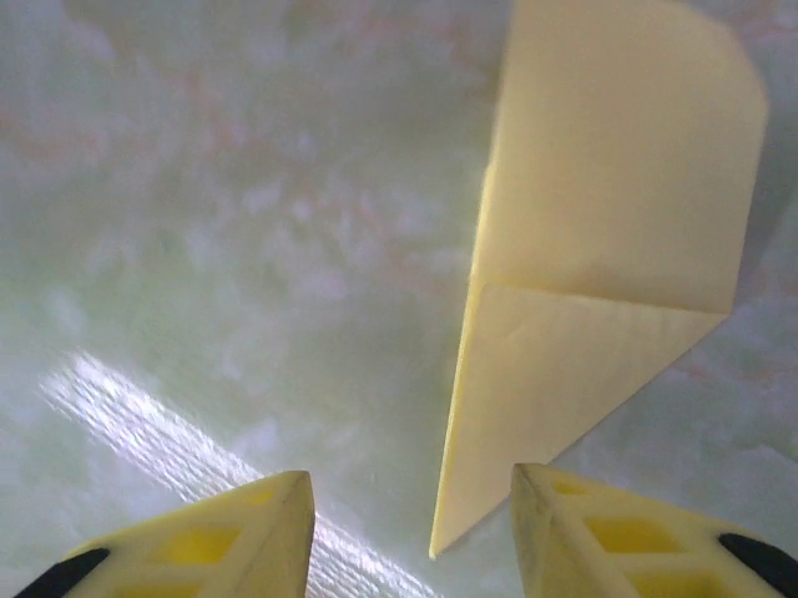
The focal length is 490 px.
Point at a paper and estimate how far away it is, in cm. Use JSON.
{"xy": [632, 111], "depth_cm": 17.7}
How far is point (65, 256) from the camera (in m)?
0.169
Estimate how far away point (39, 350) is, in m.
0.168
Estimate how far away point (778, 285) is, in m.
0.176
